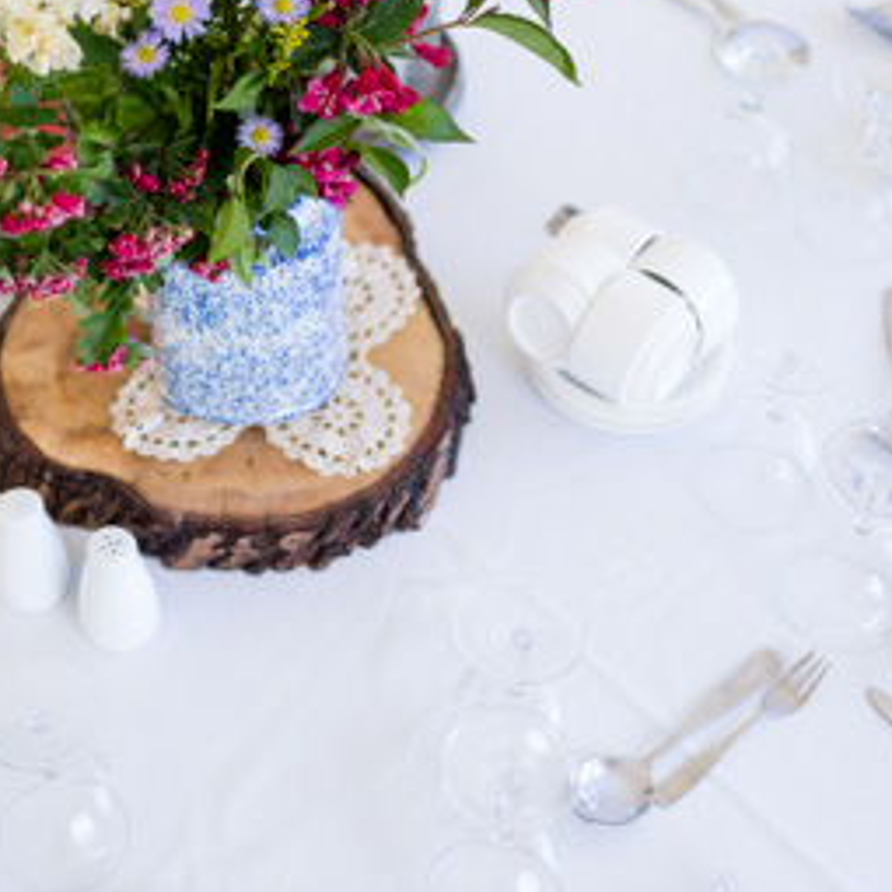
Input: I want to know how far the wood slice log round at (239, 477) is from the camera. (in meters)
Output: Approximately 1.088m.
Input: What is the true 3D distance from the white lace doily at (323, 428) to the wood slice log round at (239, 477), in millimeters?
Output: Around 57mm, point to point.
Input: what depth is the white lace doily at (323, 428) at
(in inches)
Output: 43.6in.
